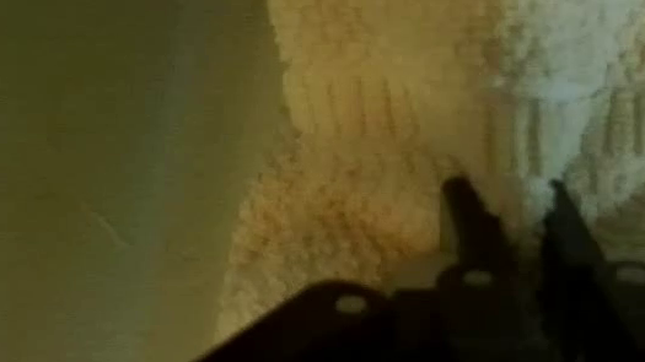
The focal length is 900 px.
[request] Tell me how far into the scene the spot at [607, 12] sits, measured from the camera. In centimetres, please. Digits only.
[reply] 15.6
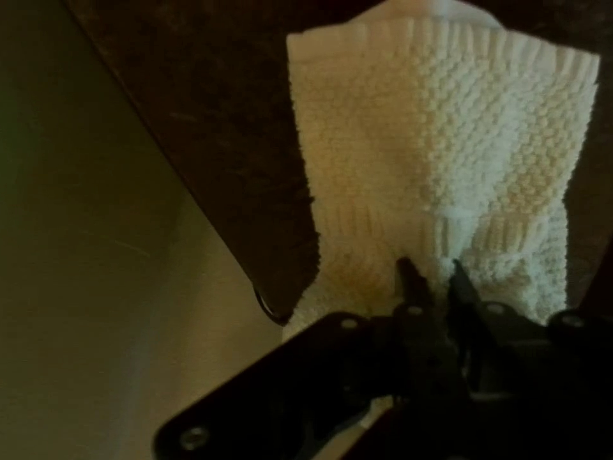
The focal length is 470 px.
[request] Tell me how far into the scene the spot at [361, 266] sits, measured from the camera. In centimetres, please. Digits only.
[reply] 17.2
